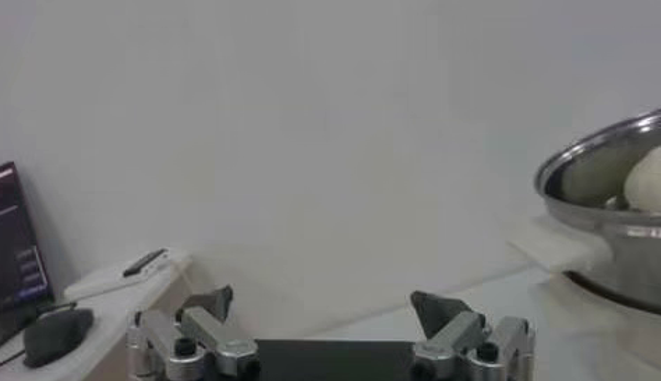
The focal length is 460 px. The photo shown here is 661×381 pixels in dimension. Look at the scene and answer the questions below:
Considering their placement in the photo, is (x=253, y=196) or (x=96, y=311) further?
(x=253, y=196)

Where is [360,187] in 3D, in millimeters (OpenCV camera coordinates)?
(46, -5, 727)

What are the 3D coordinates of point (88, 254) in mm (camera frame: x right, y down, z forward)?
(-430, 114, 792)

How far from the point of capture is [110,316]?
587 mm

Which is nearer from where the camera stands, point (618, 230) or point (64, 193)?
point (618, 230)

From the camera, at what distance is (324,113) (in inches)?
27.83

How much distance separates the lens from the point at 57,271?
0.800 metres

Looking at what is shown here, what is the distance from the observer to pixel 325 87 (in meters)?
0.698

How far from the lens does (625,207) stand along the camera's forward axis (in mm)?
480

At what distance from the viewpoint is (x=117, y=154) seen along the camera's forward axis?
0.748m

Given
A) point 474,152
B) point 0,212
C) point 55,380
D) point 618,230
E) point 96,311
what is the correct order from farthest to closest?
1. point 0,212
2. point 474,152
3. point 96,311
4. point 55,380
5. point 618,230

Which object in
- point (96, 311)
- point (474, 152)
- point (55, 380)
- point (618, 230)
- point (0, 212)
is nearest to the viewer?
point (618, 230)

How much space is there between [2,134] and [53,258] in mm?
234

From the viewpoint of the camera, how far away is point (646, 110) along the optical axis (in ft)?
2.177

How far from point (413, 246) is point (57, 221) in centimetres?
61.5

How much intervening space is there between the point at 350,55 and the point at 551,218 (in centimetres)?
39.7

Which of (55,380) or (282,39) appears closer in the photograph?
(55,380)

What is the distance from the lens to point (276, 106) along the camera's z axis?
711mm

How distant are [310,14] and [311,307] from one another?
469mm

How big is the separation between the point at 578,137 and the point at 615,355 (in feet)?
1.276

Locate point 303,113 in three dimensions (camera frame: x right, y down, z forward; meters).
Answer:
(-0.043, -0.119, 0.710)

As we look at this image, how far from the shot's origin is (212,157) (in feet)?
2.414

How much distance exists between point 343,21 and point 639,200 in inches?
17.30
